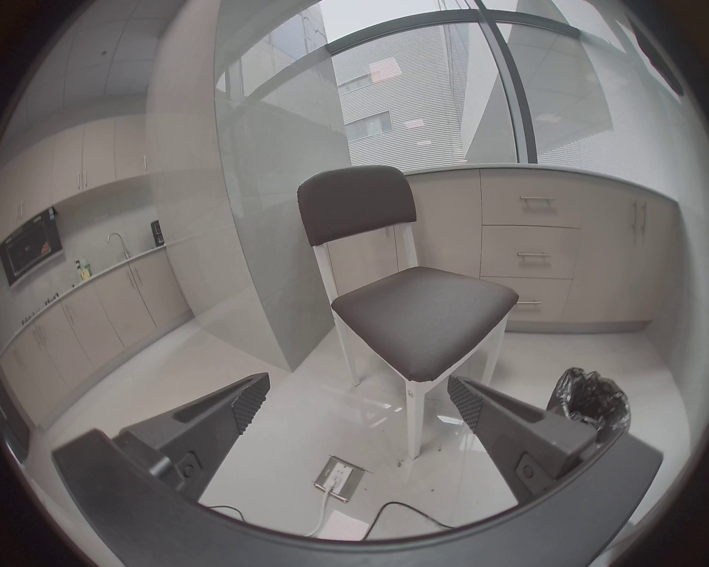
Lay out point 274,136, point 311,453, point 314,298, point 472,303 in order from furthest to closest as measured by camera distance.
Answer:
1. point 314,298
2. point 274,136
3. point 311,453
4. point 472,303

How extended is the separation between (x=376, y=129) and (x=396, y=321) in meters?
1.367

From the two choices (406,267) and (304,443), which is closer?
(304,443)

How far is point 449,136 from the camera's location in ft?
3.037

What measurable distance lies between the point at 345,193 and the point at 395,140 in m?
0.981

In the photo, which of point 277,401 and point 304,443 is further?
point 277,401

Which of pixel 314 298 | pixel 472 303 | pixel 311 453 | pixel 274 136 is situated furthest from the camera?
pixel 314 298

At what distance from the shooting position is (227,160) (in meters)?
0.495

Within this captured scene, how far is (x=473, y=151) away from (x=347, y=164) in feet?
2.746

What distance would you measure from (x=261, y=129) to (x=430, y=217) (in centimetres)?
77.8

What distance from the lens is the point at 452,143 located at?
942 mm

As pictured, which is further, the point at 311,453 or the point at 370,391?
the point at 370,391

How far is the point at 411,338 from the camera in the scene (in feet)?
1.080

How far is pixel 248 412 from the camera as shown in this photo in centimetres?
7.0

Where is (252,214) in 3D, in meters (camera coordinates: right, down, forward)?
(-0.371, -0.252, 0.622)

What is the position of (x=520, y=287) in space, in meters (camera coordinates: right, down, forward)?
(0.731, 0.015, 0.678)

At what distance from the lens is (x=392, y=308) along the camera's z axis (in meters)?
0.436

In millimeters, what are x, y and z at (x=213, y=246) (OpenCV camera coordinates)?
(-594, -156, 686)

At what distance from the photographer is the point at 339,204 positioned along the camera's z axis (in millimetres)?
498

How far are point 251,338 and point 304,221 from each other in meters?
0.714

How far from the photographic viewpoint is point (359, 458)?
466 mm

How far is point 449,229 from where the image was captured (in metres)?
0.725

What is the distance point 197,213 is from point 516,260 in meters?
1.363
